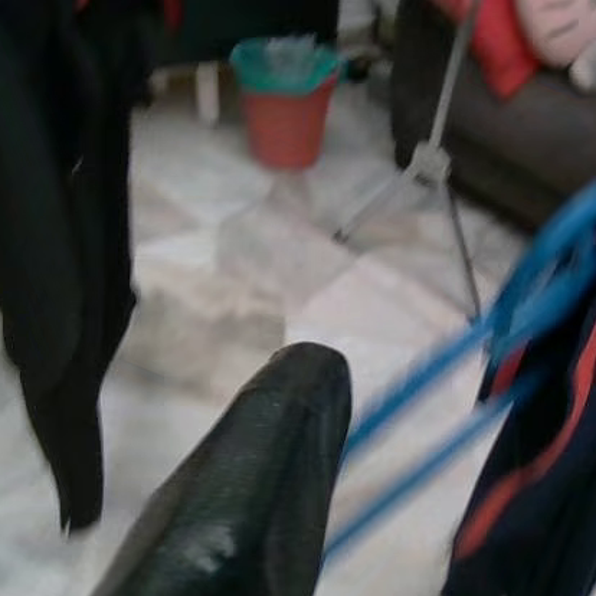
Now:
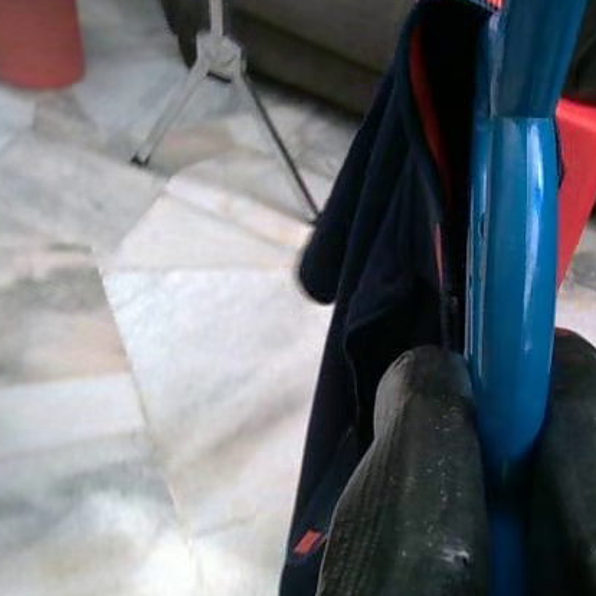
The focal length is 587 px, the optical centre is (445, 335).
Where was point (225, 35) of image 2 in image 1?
[440, 147]
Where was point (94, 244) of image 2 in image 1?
[287, 297]
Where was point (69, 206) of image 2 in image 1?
[277, 264]
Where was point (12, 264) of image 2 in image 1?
[223, 301]
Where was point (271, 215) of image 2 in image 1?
[438, 303]
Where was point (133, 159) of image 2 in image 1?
[335, 234]
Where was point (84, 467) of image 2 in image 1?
hidden
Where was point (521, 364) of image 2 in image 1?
moved
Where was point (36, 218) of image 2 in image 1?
[250, 268]
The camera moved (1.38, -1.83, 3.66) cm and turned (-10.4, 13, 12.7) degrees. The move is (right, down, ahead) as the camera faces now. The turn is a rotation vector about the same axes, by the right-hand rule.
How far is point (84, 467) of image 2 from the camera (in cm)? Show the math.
Same point in image 1: hidden, so can't triangulate
Estimated depth ≈ 84.7 cm
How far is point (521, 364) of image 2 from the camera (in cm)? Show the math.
Same point in image 1: it moved, so can't triangulate
Estimated depth ≈ 7.1 cm
